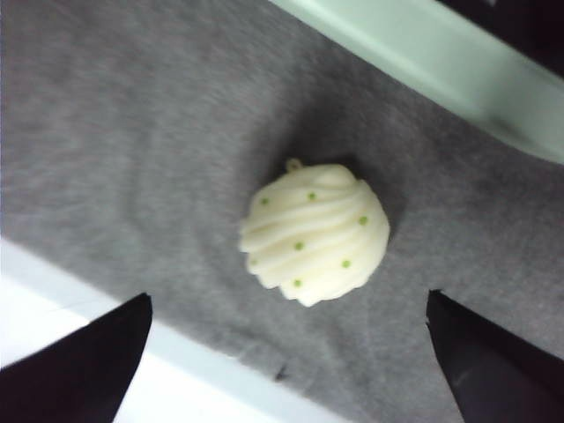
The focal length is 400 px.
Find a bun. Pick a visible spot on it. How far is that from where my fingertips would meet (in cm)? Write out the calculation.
Where the fingertips would meet: pixel (292, 305), depth ~ 12.3 cm
Bun: pixel (313, 233), depth ~ 14.3 cm
Forward = object depth - fingertip depth = 14.3 - 12.3 = 2.0 cm
Right of the fingertips ~ 0.8 cm
Down from the fingertips ~ -2.1 cm
Straight-line distance = sqrt(forward**2 + right**2 + down**2) = sqrt(2.0**2 + 0.8**2 + (-2.1)**2) = 3.0 cm
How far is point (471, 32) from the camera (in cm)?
9.8
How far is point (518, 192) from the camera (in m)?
0.162
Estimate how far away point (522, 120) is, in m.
0.102
